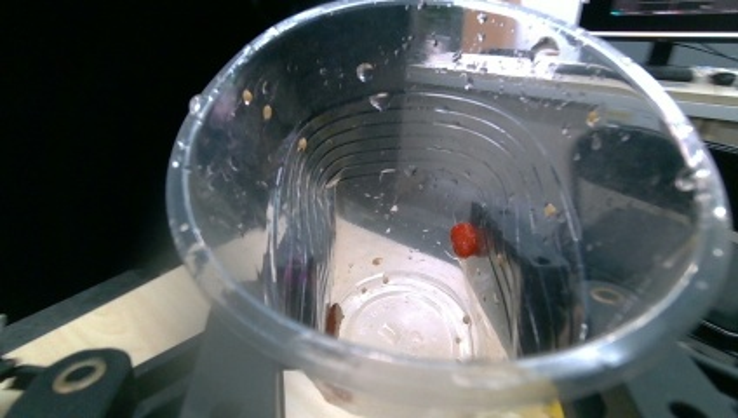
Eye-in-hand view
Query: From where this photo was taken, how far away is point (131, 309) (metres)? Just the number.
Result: 0.486
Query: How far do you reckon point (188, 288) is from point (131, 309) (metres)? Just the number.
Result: 0.071
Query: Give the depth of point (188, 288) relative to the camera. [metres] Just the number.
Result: 0.520
